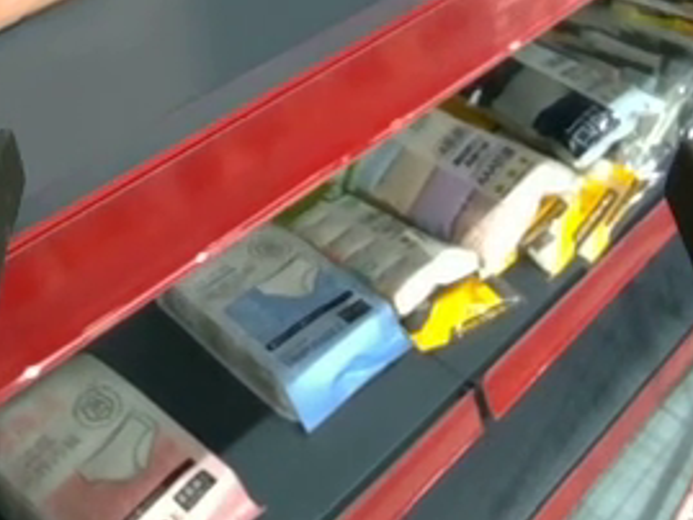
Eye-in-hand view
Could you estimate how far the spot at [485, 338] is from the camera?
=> 76.4 centimeters
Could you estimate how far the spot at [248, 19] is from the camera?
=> 32.3 centimeters
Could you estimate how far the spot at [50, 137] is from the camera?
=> 27.0 centimeters
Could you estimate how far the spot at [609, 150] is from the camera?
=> 83.5 centimeters
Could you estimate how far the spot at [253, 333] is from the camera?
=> 69.9 centimeters
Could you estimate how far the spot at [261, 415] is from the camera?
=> 70.0 centimeters
